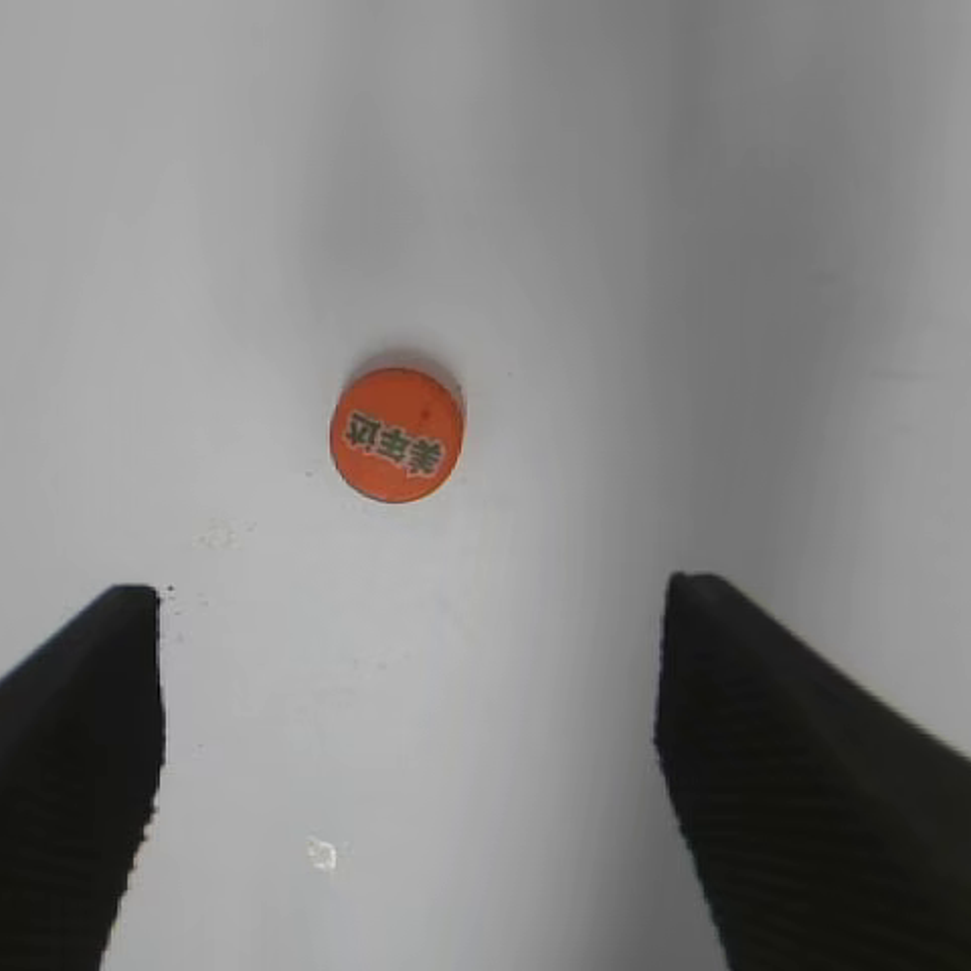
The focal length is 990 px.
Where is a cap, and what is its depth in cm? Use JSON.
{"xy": [401, 429], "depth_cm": 20.8}
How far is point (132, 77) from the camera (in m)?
0.21
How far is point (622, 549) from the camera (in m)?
0.23
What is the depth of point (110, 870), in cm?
10.3
